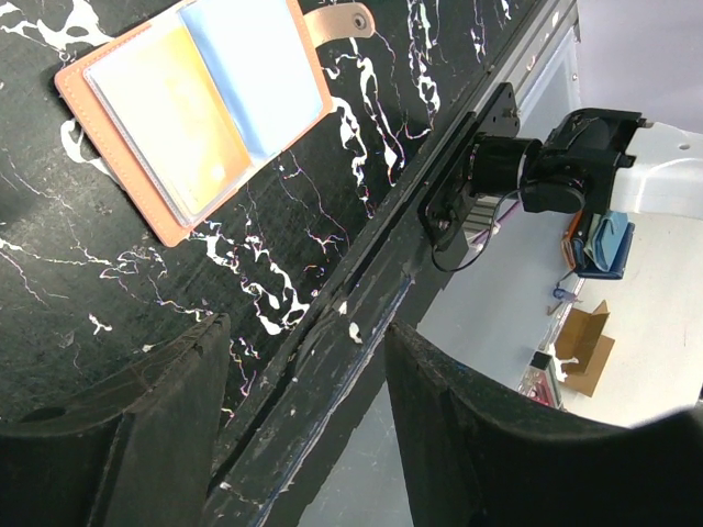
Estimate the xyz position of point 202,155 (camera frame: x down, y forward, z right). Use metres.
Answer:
(-0.061, 0.263, -0.084)

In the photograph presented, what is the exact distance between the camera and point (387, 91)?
392mm

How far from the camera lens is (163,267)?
0.891 feet

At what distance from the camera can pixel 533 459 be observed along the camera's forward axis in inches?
2.04

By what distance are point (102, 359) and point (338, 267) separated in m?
0.198

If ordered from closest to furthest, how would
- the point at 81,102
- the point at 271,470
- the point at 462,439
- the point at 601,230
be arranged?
the point at 462,439 < the point at 81,102 < the point at 271,470 < the point at 601,230

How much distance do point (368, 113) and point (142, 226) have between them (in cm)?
20.5

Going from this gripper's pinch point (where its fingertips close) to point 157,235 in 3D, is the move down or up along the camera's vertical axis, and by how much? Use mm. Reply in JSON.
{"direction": "up", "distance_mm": 35}

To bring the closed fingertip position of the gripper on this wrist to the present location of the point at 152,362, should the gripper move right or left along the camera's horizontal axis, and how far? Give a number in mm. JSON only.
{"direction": "left", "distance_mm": 28}

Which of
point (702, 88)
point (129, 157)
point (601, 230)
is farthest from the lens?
point (601, 230)

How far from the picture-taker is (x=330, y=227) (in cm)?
37.7

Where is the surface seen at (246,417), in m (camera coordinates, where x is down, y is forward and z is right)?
(0.117, 0.354, -0.080)

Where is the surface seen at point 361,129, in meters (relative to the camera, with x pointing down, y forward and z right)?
(-0.107, 0.380, 0.008)

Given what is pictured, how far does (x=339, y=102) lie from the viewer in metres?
0.354

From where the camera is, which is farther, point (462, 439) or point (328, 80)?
point (328, 80)

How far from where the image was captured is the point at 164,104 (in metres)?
0.239

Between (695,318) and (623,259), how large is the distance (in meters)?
1.903

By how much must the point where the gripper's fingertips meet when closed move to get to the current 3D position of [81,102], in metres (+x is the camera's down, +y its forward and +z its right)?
(-0.094, 0.062, -0.111)

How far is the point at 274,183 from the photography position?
0.322m

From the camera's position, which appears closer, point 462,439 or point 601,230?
point 462,439

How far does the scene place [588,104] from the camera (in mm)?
735

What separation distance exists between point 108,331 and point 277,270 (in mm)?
125

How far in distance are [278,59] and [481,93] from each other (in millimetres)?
292

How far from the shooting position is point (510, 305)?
0.713 m

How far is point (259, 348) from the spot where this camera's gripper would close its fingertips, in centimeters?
21.0

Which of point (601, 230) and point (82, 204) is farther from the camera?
point (601, 230)

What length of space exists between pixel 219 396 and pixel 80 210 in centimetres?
15.4
